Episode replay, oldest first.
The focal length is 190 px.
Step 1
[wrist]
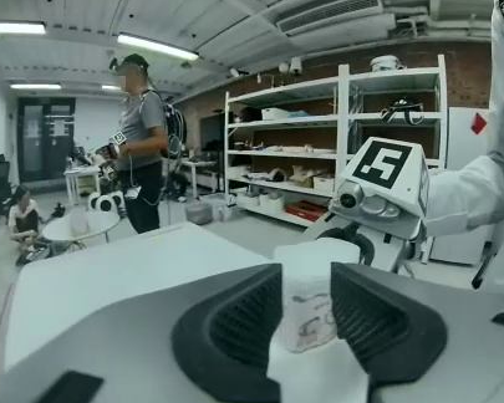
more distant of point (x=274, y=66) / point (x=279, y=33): point (x=274, y=66)
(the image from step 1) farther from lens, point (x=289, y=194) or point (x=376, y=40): point (x=289, y=194)
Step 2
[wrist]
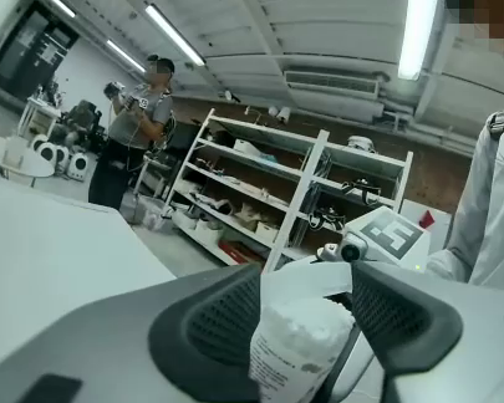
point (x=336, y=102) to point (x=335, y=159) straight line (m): 0.9
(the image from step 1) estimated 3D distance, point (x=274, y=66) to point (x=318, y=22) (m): 1.6
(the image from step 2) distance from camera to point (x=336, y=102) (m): 2.3
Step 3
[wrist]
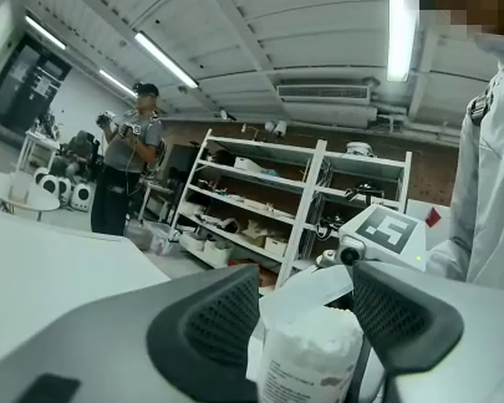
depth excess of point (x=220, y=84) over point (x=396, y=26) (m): 2.8
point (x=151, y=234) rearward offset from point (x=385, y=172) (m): 0.8
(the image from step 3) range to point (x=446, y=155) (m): 1.8
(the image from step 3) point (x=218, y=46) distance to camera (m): 2.4
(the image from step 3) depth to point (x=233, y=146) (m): 3.3
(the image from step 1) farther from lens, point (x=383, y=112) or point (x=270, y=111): point (x=270, y=111)
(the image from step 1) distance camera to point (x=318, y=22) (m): 1.7
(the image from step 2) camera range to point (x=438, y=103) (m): 1.5
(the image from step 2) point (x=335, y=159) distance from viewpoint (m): 2.5
